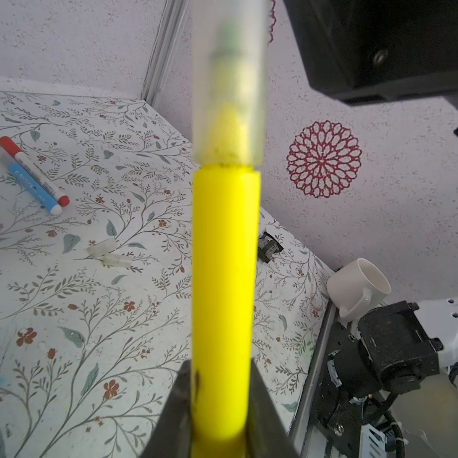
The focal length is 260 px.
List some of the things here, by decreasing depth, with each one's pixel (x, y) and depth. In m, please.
1. black plastic part: [268, 246]; 0.522 m
2. white mug: [359, 287]; 0.485 m

